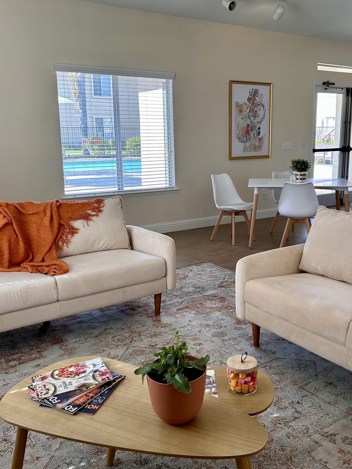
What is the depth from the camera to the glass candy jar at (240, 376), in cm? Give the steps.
Opposite edges: (244, 352), (244, 395)
Actual size parallel to the image plane ≈ 15.7 cm
Apparent size = 395 - 352 = 43 px
Focal length ≈ 450 px
Depth = focal length * actual size / apparent size = 450 * 15.7 / 43 = 164.3 cm
